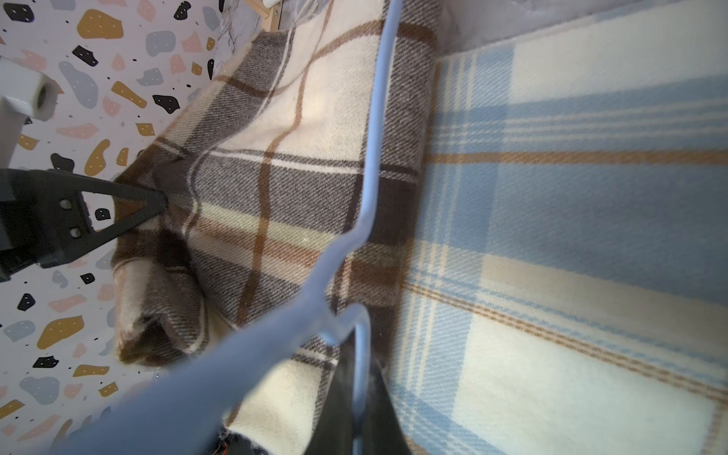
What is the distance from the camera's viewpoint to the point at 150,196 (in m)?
0.22

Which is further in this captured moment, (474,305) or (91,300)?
(91,300)

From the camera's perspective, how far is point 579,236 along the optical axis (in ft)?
0.46

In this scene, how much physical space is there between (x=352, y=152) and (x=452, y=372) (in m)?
0.15

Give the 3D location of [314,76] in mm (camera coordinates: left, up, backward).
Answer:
(34, 108, -196)

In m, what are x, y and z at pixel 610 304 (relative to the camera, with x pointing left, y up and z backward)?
(-0.128, -0.037, -0.130)

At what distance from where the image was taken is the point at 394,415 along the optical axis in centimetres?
6.7

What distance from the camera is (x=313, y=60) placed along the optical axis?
20.5 cm

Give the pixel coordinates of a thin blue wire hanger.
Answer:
(372, 157)

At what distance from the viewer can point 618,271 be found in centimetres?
12.9

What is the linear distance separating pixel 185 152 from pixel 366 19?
0.634ft

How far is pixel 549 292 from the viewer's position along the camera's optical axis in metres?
0.14

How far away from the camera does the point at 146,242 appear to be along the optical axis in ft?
0.74

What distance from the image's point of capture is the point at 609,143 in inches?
5.34

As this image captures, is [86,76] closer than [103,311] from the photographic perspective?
Yes

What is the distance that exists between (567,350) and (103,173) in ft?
2.24

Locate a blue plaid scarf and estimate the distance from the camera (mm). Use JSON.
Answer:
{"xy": [571, 236], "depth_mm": 141}

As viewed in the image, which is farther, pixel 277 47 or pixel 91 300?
pixel 91 300

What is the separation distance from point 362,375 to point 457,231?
127 millimetres
